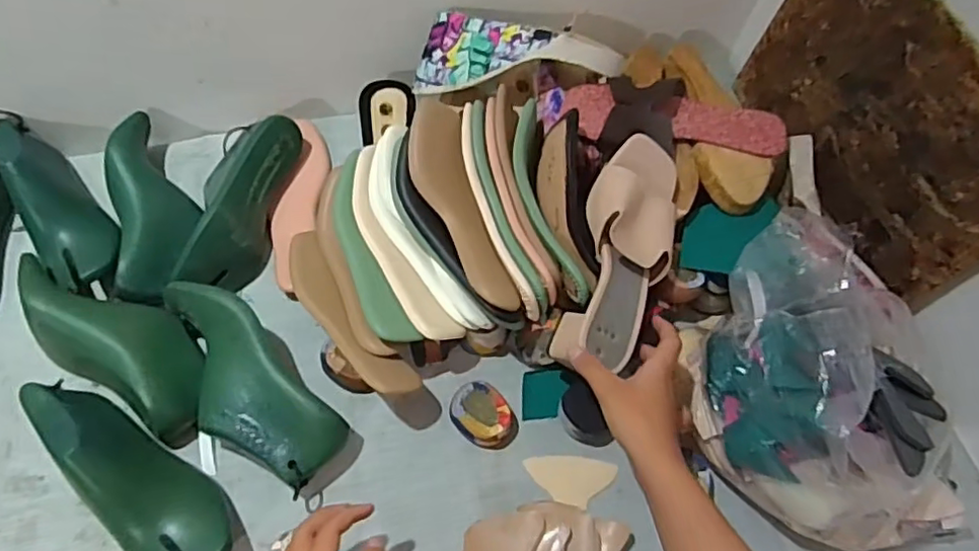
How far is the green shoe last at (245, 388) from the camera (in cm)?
59.1
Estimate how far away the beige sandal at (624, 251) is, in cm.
58.0
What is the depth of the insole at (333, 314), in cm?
61.9
